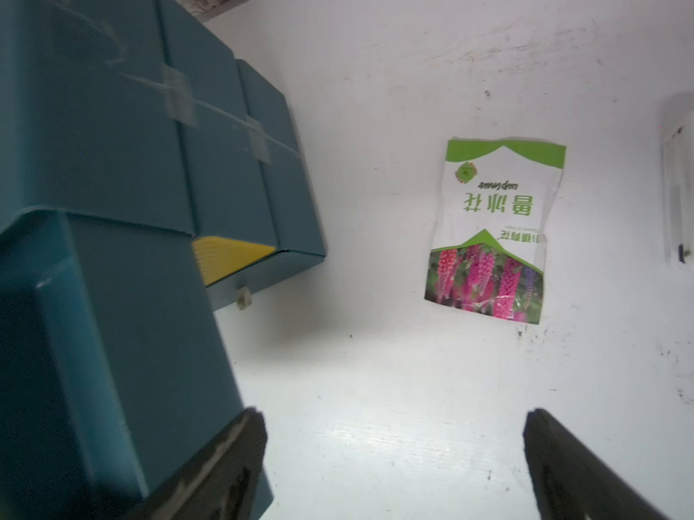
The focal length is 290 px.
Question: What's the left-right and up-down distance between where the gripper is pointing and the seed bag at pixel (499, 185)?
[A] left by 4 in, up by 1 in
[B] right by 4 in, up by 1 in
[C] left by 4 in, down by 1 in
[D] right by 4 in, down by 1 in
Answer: B

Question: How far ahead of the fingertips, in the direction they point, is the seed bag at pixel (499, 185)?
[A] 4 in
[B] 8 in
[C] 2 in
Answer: B

